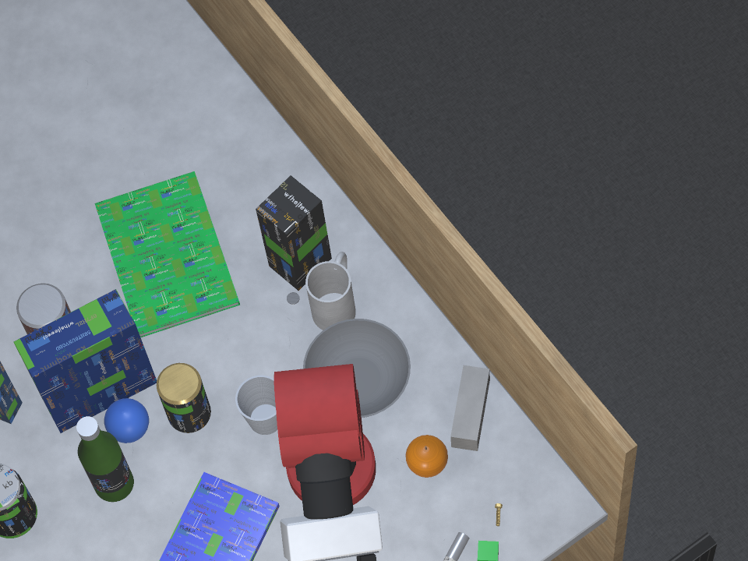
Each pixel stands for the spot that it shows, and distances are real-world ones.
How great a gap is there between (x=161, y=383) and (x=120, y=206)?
0.376 meters

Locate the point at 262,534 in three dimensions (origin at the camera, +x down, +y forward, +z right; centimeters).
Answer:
(37.1, 332.0, -16.2)

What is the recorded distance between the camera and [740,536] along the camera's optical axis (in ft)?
13.236

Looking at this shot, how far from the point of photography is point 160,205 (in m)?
3.562

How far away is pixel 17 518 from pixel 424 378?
25.09 inches

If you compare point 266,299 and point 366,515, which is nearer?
point 366,515

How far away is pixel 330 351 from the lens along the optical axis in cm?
343.8

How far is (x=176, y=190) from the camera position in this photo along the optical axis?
3.572 metres

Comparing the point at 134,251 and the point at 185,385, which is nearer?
the point at 185,385

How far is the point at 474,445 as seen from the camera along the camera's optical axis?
3352 millimetres

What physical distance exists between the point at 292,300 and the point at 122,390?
0.297m

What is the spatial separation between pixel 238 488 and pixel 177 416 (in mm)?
139

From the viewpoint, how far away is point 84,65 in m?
3.693

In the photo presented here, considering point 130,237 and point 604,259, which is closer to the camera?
point 130,237

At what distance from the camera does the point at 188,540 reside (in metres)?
3.322

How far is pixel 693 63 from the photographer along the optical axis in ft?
14.583

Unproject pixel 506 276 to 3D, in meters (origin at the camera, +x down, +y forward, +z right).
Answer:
(-0.008, 4.276, 0.249)
